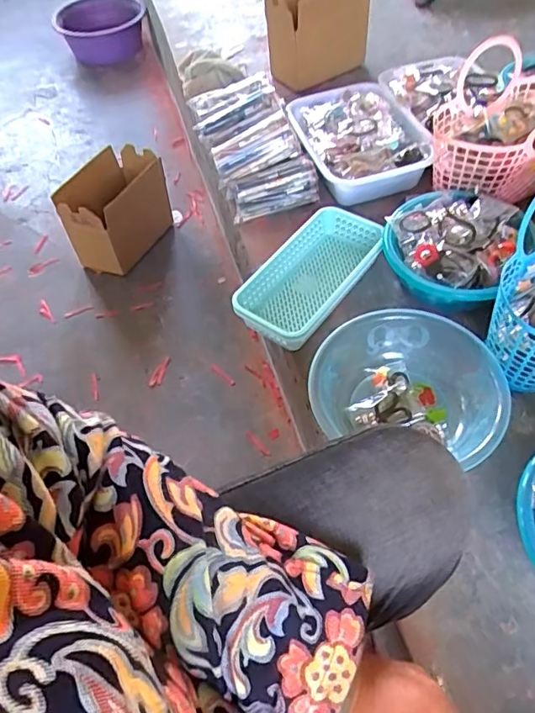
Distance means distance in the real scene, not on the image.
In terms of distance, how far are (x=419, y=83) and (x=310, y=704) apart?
106.0 centimetres

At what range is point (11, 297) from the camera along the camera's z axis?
45.32 inches

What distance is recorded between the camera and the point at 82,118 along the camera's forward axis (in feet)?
4.876

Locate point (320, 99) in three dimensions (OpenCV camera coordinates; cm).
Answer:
(10.4, -50.0, 102.3)

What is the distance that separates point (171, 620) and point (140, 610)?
0.020m

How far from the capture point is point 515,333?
64.9 cm

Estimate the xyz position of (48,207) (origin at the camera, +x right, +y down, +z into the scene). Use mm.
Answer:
(-538, -367, 1291)

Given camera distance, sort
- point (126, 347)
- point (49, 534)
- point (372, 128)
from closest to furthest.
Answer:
1. point (49, 534)
2. point (372, 128)
3. point (126, 347)

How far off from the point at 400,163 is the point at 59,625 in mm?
886

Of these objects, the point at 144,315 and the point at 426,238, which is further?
the point at 144,315

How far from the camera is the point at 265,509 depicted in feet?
1.286

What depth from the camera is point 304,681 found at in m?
0.302

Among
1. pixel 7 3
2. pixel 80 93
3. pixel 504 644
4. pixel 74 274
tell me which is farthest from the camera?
pixel 7 3

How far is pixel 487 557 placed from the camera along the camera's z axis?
604mm

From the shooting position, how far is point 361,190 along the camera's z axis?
917 mm

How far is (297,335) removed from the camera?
740 millimetres

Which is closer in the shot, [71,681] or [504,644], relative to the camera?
[71,681]

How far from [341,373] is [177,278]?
1.725 ft

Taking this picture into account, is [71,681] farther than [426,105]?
No

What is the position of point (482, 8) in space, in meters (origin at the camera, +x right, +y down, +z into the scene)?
(0.574, -0.929, 1.403)

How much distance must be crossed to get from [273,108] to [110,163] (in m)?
0.350

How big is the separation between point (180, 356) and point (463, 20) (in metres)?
1.138

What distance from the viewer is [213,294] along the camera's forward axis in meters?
1.092
